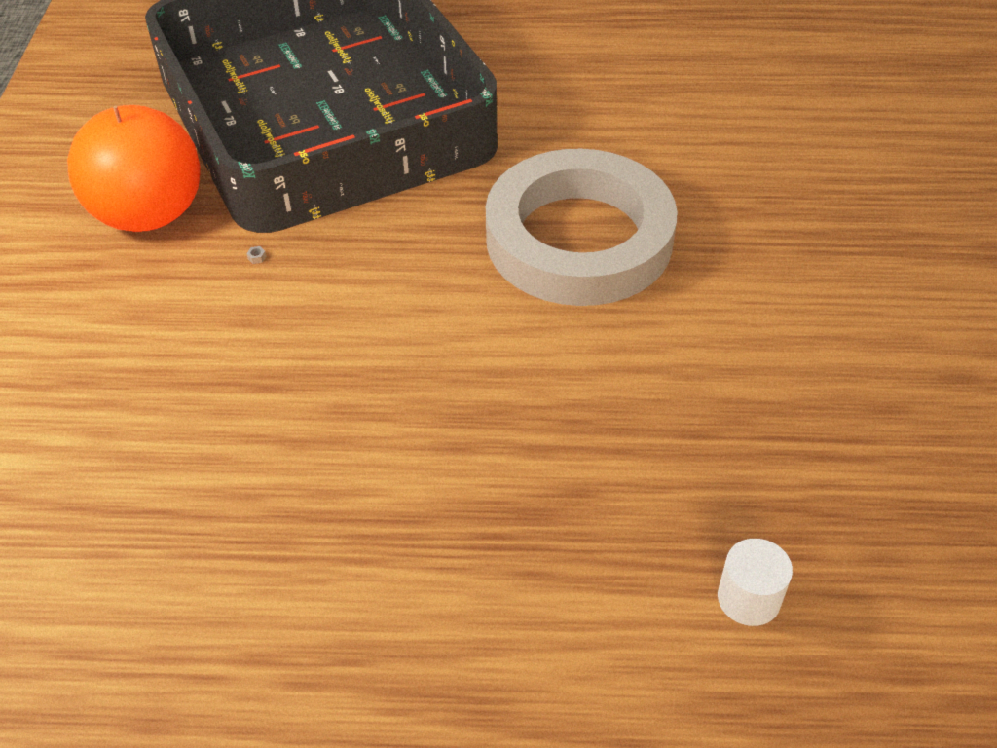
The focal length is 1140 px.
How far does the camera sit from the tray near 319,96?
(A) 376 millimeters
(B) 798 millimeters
B

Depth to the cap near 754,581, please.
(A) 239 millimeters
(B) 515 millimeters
B

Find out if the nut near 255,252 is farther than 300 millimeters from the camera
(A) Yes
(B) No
A

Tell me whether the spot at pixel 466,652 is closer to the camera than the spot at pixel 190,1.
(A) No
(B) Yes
B

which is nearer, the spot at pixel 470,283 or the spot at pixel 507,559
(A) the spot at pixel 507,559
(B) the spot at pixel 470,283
A

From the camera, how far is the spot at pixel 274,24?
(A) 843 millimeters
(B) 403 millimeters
A

